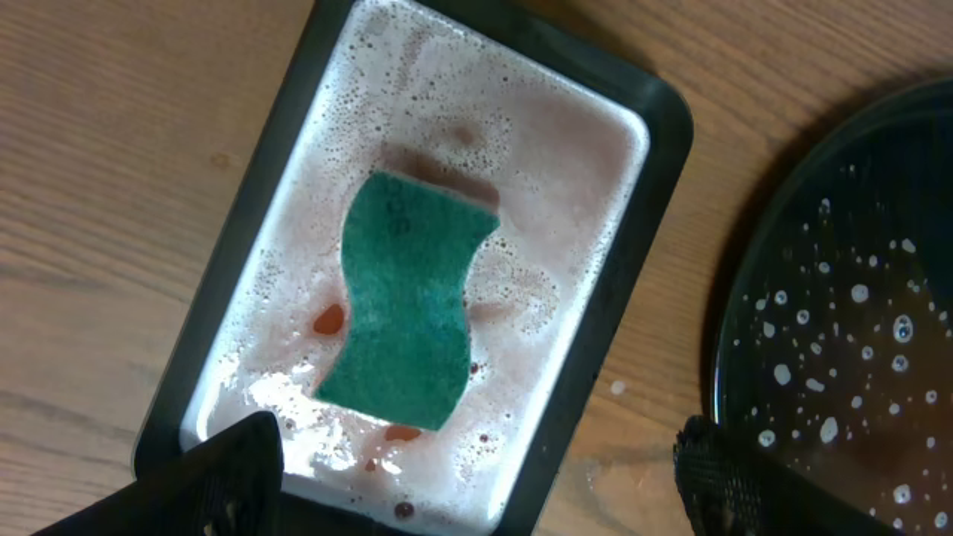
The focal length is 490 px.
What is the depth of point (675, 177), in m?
0.281
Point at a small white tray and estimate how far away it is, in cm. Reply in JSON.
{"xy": [664, 134], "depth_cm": 27.7}
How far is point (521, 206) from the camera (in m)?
0.264
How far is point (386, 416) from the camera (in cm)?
24.7
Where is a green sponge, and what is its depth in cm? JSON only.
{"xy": [405, 298], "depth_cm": 23.9}
